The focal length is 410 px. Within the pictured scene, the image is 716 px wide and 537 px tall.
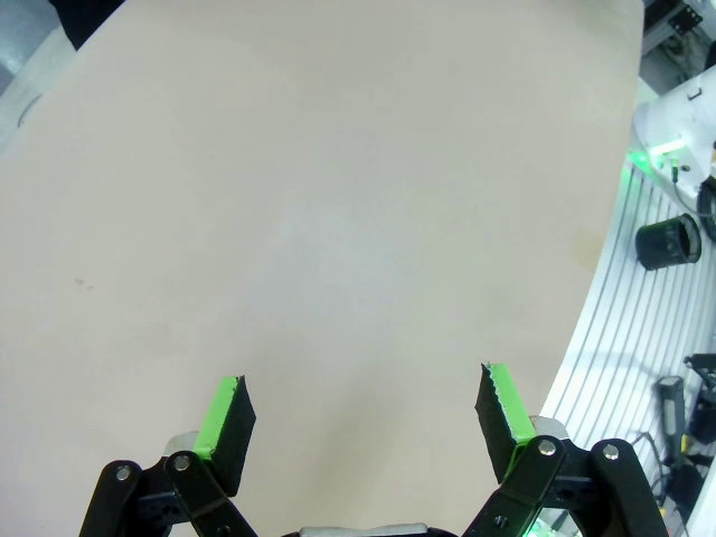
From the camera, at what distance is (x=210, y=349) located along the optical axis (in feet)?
1.025

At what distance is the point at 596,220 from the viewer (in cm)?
40.5

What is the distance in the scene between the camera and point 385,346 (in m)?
0.340

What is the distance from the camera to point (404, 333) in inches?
13.56

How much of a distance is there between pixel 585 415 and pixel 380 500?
0.411 meters

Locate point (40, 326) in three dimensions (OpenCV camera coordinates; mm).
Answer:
(-284, 46, 282)

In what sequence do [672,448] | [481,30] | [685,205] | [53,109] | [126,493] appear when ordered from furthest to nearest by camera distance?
[685,205] > [672,448] > [481,30] > [53,109] > [126,493]

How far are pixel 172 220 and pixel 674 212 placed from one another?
0.868m

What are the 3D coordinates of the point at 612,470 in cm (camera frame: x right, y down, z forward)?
(6.3, 4.9, 7.8)

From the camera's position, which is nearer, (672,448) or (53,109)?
(53,109)

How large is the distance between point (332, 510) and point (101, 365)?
235mm

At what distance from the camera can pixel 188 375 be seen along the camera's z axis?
30.6cm

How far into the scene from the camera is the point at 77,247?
29.9cm

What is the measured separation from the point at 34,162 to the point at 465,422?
48.4cm

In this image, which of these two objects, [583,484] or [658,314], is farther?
[658,314]

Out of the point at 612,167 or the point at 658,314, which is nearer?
the point at 612,167

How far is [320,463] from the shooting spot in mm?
316

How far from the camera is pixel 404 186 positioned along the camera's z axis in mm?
362

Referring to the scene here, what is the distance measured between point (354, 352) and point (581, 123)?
383mm

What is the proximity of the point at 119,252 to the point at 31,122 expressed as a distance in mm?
190

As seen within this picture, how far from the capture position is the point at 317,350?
1.079ft

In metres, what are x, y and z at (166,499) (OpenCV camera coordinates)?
(-0.050, 0.058, 0.085)

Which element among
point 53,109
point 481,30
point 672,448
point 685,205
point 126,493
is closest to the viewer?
point 126,493
